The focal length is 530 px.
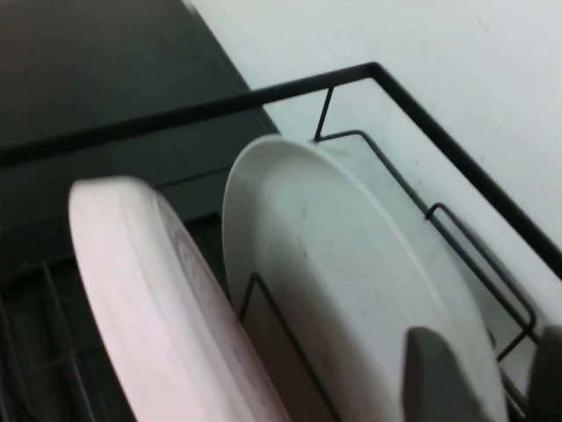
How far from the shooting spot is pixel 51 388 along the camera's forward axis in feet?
0.979

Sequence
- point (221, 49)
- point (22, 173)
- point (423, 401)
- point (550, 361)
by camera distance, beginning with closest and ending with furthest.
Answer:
1. point (423, 401)
2. point (550, 361)
3. point (22, 173)
4. point (221, 49)

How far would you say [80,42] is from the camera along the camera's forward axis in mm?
472

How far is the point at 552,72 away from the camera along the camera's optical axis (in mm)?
246

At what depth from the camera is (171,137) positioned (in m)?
0.426

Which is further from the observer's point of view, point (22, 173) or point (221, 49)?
point (221, 49)

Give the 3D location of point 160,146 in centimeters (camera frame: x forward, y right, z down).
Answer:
(41.9, -9.4, -6.0)

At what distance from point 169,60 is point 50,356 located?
27.9 cm

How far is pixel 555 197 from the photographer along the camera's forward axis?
25.7cm

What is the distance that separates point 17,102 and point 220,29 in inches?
7.72

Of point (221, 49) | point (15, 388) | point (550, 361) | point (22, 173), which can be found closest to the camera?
point (550, 361)

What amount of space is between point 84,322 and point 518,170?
25.8cm

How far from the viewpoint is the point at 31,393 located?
0.972 feet

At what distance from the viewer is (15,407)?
0.943 feet

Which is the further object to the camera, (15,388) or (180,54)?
(180,54)

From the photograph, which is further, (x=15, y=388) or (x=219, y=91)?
(x=219, y=91)

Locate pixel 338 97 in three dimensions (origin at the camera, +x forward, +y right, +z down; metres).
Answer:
(0.407, 0.045, -0.096)

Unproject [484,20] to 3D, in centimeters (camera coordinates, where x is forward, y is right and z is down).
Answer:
(27.0, 10.3, -10.1)

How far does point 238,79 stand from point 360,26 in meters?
0.147

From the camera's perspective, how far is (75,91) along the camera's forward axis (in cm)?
43.9

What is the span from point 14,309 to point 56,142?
118 millimetres

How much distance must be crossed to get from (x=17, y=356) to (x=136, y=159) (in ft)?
0.546

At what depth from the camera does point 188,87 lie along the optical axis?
18.11 inches
